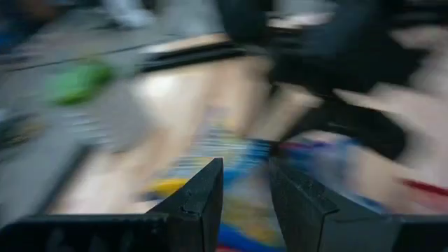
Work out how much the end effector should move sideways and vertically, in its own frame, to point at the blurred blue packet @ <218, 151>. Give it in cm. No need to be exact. You'd move 2 centimeters to the left and 11 centimeters down.
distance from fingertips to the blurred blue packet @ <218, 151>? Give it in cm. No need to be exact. The gap is 28 centimeters.
